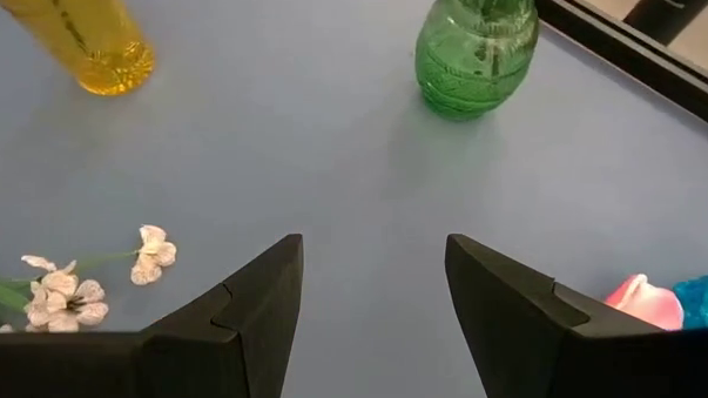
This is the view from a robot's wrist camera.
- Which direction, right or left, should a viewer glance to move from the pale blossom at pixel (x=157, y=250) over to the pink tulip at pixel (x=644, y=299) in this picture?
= right
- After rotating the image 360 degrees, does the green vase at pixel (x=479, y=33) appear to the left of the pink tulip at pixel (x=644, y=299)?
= yes
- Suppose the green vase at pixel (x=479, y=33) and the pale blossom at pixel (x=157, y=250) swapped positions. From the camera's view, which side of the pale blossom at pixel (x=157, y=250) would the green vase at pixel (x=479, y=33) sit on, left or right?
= left
